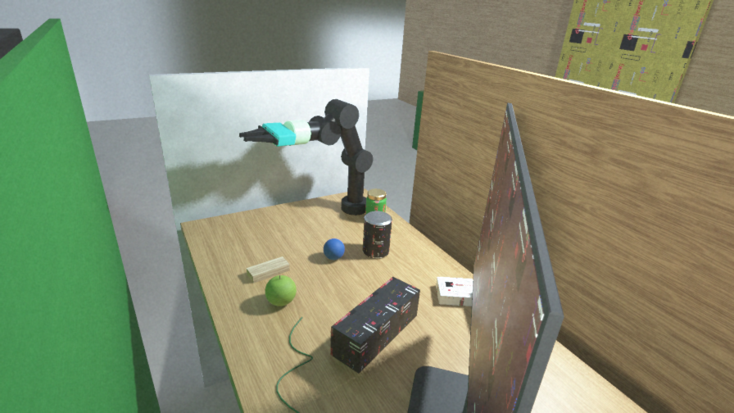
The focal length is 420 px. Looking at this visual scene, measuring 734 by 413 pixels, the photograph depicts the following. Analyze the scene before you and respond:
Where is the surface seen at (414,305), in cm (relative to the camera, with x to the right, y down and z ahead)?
(10.1, 21.2, 89.7)

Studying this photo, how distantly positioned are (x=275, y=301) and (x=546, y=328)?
743 millimetres

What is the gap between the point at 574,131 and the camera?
1008 mm

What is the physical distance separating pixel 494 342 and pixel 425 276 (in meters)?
0.648

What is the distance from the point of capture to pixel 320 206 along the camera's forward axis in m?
1.375

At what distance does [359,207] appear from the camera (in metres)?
1.322

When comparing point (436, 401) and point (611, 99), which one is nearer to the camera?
point (436, 401)

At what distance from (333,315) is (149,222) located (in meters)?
2.184

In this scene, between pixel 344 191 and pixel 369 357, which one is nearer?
pixel 369 357

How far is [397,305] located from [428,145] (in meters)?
0.810

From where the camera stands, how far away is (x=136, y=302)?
6.539 ft

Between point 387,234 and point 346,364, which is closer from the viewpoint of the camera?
point 346,364

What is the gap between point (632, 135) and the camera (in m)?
0.893

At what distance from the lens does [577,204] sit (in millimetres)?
1036

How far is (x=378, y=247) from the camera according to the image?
3.619 ft

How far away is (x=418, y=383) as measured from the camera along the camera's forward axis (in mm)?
756

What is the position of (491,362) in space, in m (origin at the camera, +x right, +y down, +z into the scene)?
(0.124, 0.156, 0.417)
